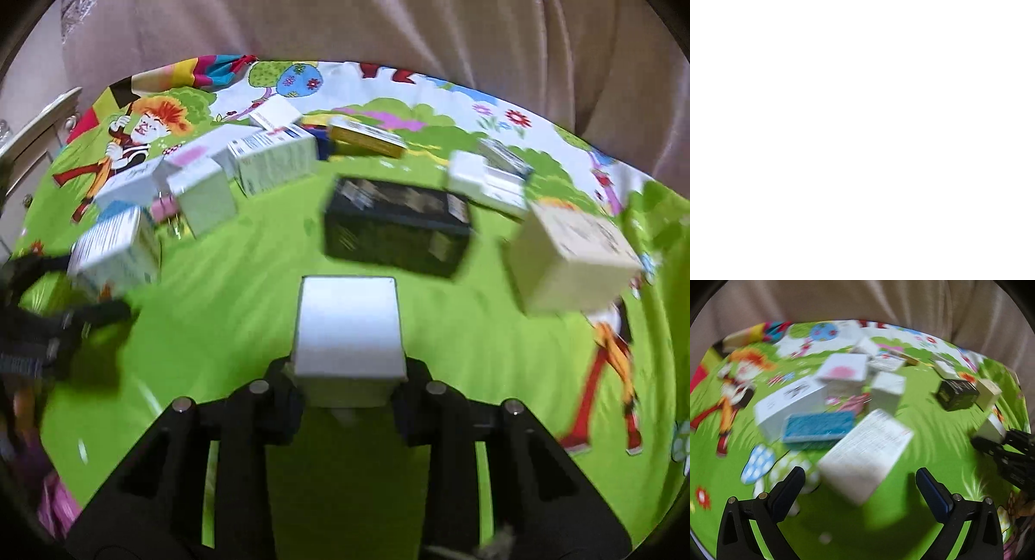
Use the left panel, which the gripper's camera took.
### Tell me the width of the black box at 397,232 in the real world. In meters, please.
About 0.048 m.

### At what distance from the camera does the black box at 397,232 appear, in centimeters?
About 13.5 cm.

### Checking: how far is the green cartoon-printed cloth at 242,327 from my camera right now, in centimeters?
About 13.3 cm.

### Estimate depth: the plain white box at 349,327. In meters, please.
About 0.085 m.

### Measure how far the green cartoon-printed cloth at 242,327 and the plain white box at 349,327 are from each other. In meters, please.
About 0.076 m.

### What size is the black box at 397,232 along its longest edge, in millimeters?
About 77 mm.

